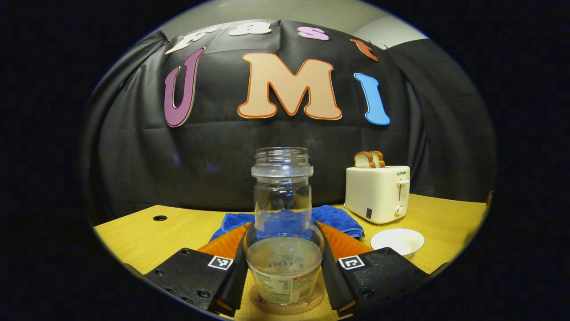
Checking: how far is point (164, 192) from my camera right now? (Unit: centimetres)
Point (164, 192) sits 40.1 centimetres from the camera.
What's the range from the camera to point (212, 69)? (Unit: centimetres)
Point (212, 69) is at a depth of 37.2 centimetres.
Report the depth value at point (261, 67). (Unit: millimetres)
From the viewpoint of this photo, point (261, 67) is 393 millimetres away.
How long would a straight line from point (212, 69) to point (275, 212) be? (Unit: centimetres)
A string stretched from point (212, 69) to point (275, 212) would measure 58.5 centimetres.
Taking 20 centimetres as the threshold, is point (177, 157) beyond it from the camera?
Yes
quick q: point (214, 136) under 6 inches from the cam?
No
